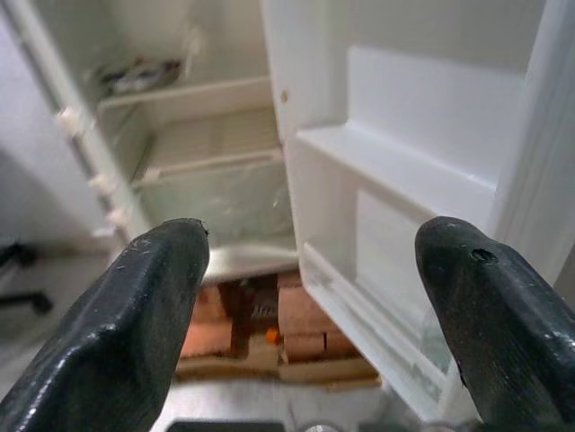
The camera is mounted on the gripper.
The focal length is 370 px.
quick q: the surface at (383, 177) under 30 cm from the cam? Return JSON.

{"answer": false}

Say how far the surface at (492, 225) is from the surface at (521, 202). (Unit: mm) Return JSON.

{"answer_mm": 26}

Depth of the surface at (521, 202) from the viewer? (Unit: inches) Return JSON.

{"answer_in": 10.6}

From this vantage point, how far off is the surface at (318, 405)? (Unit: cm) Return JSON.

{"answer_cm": 84.3}

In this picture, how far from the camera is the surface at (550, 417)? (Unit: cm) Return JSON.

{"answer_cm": 5.8}

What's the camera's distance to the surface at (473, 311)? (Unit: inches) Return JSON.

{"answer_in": 3.0}

